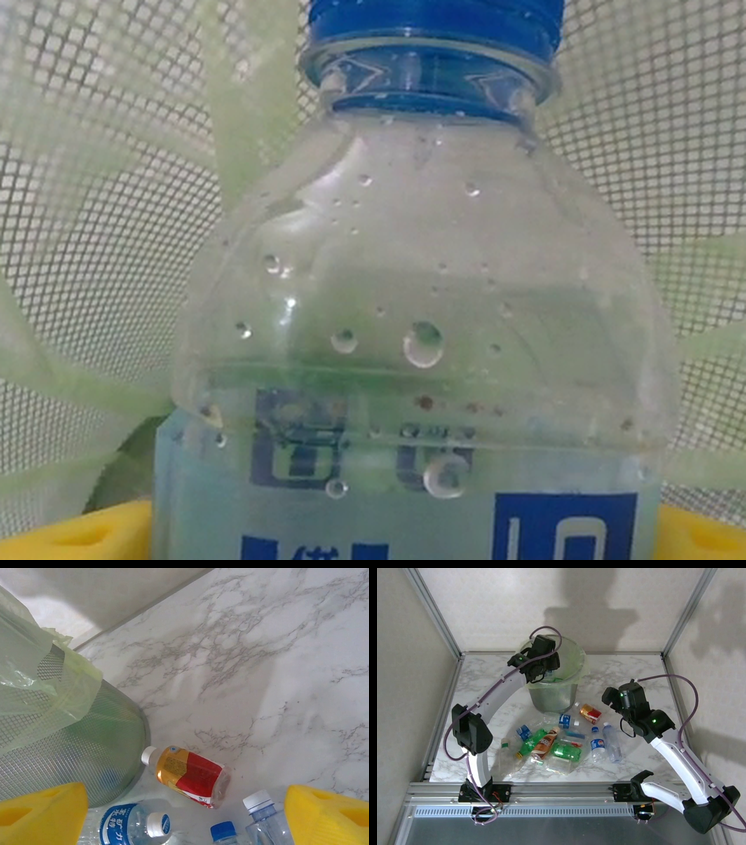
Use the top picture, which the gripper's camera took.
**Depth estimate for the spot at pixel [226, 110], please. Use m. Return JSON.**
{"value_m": 0.152}

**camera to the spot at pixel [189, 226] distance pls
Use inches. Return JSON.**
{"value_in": 7.4}

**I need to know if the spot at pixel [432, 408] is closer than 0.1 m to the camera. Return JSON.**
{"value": true}

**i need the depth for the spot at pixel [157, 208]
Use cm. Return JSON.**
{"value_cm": 17.1}

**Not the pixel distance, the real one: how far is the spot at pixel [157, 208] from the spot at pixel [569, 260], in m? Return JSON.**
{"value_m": 0.120}

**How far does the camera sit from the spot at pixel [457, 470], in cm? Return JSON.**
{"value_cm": 6.7}

